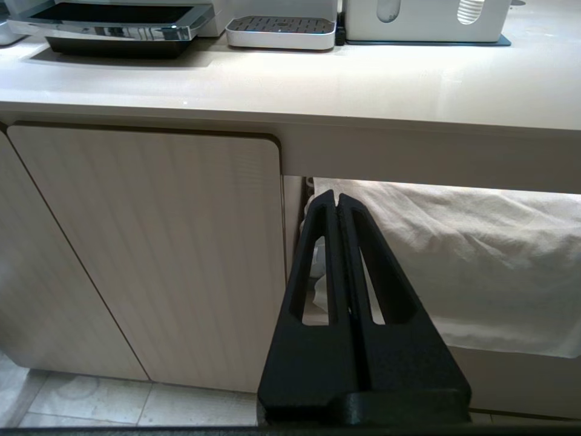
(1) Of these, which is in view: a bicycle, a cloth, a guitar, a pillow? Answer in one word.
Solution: Cloth
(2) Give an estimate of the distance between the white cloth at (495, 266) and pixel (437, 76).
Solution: 42.7 cm
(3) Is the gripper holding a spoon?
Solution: No, the gripper isn't holding a spoon.
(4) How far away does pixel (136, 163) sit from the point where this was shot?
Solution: 60.1 cm
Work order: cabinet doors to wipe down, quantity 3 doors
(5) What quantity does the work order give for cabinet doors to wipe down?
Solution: 3 doors
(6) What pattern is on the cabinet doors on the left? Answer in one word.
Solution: Stripes
